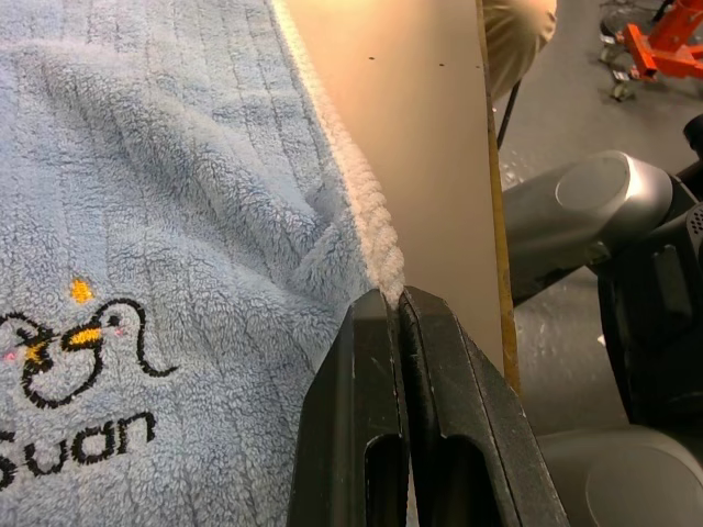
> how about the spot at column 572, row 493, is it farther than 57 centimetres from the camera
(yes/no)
No
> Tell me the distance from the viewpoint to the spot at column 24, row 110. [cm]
14.1 centimetres
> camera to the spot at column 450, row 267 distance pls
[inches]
5.5 inches
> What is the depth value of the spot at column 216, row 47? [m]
0.200 metres
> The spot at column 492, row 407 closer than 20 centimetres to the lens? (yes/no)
Yes
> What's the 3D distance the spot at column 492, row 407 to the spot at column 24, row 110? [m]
0.167 metres
